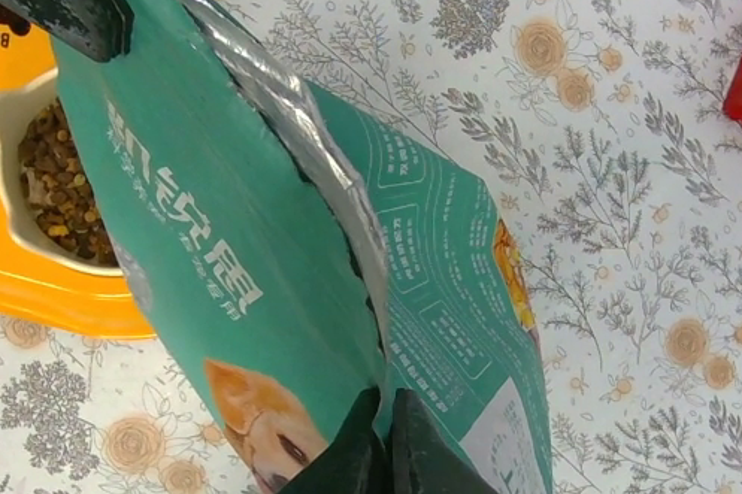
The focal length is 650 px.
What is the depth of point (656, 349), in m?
0.52
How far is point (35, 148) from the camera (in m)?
0.39
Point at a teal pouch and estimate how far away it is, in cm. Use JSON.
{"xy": [315, 247], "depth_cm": 12.9}
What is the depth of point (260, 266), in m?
0.15
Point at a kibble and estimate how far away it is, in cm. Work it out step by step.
Position in the image: (55, 187)
Opposite edges: (33, 121), (82, 259)
Apparent span = sqrt((82 - 33)^2 + (259 - 121)^2) = 146 px
Real span: about 8.6 cm
Depth = focal length * real span / apparent span = 650 * 8.6 / 146 = 38.3 cm
